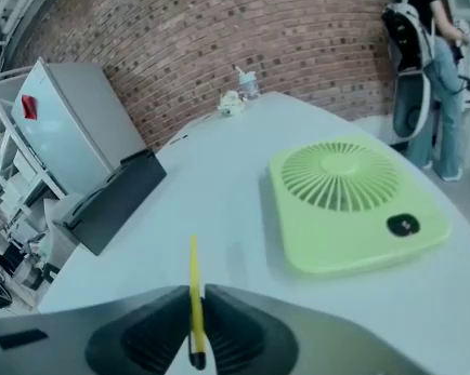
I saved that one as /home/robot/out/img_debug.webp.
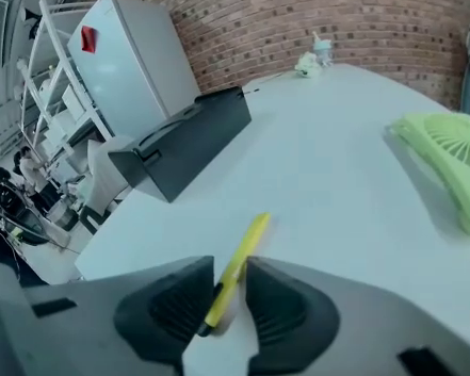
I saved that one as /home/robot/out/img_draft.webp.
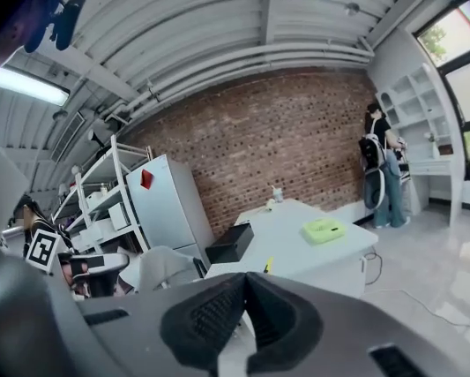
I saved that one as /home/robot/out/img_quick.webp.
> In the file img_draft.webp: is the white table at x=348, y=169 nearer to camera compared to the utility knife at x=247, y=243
No
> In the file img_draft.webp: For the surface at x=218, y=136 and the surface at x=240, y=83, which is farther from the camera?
The surface at x=240, y=83
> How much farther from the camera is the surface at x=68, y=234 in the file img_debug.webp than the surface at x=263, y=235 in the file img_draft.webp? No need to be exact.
57 mm
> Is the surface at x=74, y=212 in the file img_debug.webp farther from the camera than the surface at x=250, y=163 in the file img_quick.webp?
No
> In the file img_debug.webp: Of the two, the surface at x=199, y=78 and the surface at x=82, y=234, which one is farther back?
The surface at x=199, y=78
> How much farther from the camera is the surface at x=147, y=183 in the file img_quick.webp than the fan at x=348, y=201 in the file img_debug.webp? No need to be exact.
1026 mm
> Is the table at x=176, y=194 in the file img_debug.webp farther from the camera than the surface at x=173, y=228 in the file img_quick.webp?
No
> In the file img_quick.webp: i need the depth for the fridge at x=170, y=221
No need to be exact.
1137 mm
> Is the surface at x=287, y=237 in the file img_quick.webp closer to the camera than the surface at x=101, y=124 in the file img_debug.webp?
Yes
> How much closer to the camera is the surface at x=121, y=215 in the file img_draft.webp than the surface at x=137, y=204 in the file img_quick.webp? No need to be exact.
945 mm
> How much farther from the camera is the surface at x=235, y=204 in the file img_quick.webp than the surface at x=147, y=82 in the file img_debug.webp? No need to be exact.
664 mm
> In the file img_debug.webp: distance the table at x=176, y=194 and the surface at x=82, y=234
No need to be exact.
176 mm
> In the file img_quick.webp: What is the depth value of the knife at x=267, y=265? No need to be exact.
377 mm
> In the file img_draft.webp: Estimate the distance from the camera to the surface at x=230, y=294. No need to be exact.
101 mm
